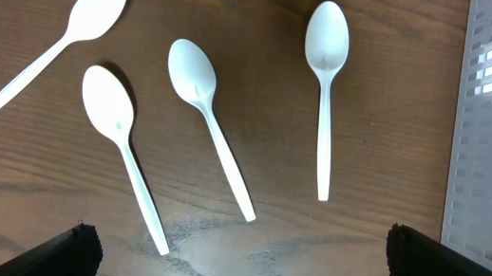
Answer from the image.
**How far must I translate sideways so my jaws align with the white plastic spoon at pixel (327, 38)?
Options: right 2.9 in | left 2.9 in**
right 2.9 in

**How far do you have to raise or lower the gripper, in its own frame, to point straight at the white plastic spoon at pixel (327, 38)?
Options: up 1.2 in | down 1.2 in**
up 1.2 in

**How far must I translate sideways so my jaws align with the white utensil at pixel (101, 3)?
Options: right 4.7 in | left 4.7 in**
left 4.7 in

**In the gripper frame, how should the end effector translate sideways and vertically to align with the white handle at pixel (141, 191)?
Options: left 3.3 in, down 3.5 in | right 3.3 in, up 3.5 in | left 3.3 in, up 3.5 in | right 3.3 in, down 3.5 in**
left 3.3 in, down 3.5 in

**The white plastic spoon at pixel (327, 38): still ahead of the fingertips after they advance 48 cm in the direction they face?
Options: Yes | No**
No

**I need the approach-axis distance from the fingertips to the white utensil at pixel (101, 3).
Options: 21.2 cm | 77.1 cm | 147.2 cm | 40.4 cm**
21.2 cm

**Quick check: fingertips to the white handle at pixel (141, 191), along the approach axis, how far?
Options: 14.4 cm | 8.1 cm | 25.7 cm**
14.4 cm

